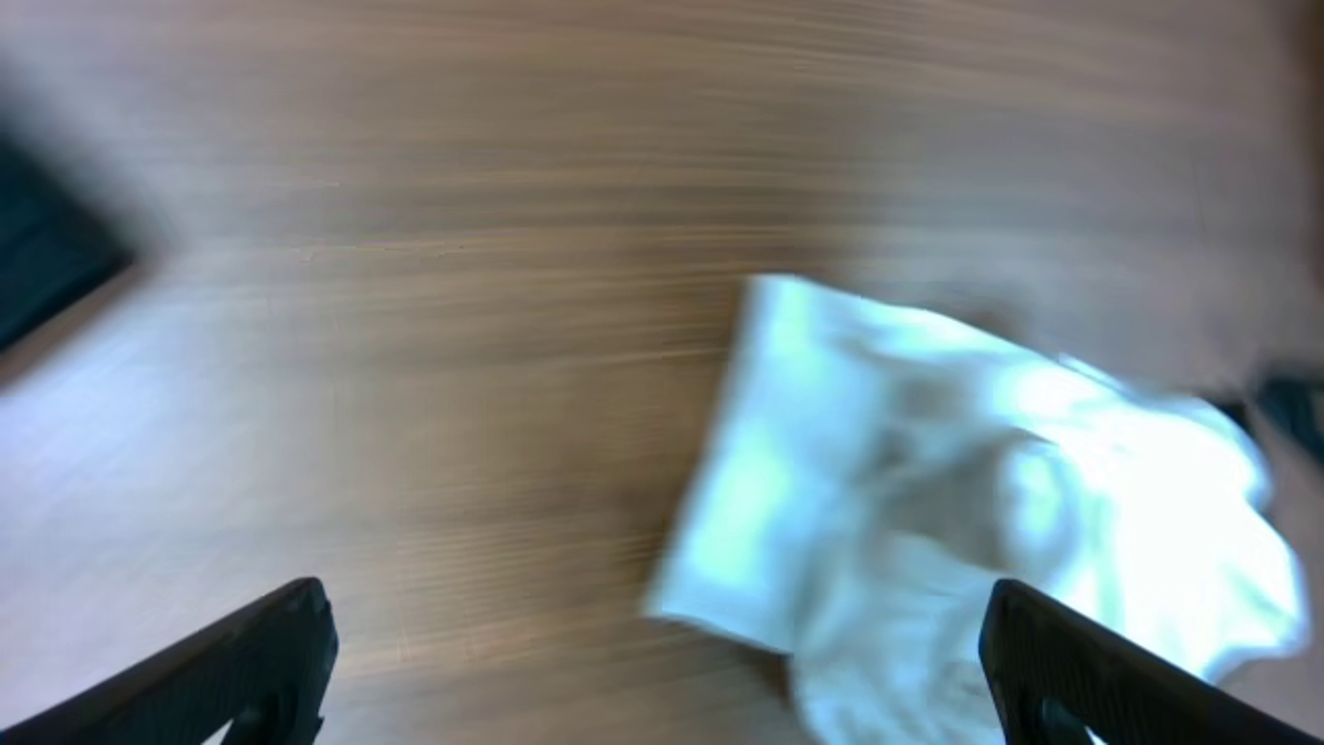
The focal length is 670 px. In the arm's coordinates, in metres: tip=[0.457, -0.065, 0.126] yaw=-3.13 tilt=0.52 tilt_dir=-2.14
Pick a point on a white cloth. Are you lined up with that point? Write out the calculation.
White cloth: at (830, 510)
Where the gripper would land: (538, 462)
Gap right in the image ~ 0.107 m
Gap up in the image ~ -0.021 m
Image right, in the arm's axes = (cos(yaw), sin(yaw)) = (cos(-3.13), sin(-3.13)) = (-1.000, -0.012)
Image up, in the arm's axes = (-sin(yaw), cos(yaw)) = (0.012, -1.000)
Move = gap right * image right + gap up * image up = 0.107 * (-1.000, -0.012) + (-0.021) * (0.012, -1.000) = (-0.107, 0.020) m
Target = tip + move = (0.457, -0.065) + (-0.107, 0.020) = (0.350, -0.045) m
Distance to move = sqrt((-0.107)**2 + 0.020**2) = 0.109 m
Lined up (within 0.02 m)? 0.109 >= 0.02, so no
